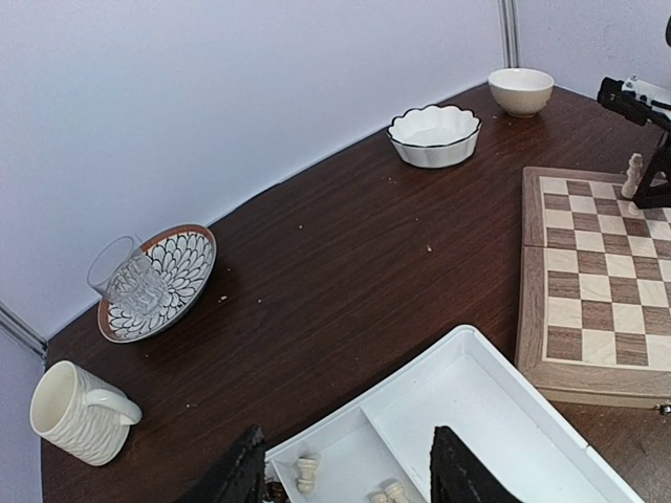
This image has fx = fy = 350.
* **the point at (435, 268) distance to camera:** 36 centimetres
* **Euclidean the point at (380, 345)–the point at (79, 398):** 31 centimetres
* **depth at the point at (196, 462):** 28 centimetres
